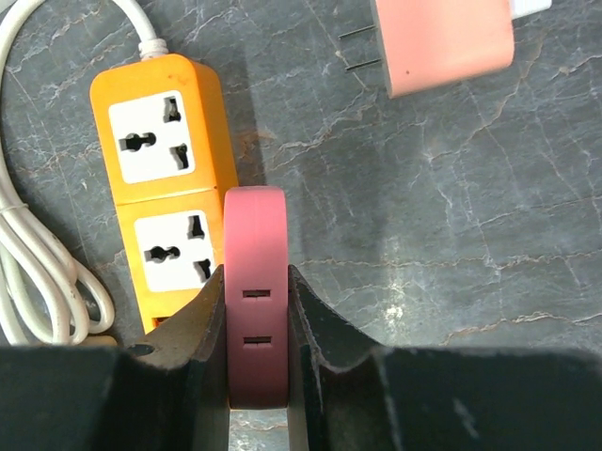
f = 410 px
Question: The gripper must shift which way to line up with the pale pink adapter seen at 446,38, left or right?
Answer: right

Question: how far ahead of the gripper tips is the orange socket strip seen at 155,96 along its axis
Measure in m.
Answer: 0.064

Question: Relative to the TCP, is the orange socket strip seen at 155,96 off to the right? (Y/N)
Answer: N

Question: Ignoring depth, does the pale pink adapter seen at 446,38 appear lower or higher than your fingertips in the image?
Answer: higher

